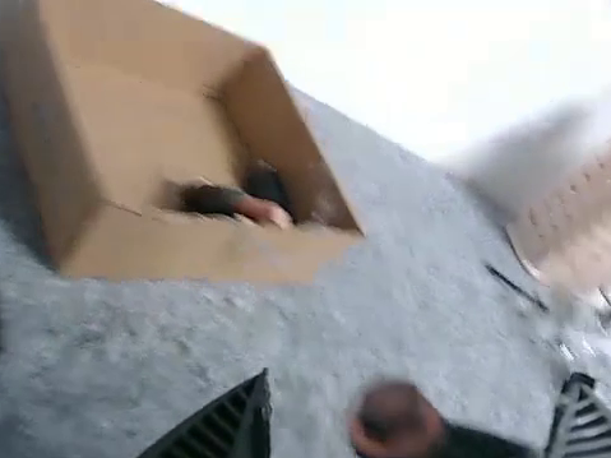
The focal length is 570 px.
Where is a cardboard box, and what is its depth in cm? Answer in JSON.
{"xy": [139, 101], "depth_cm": 33.6}
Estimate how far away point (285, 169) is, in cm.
35.0
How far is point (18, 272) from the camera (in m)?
0.23
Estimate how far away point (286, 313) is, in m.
0.31
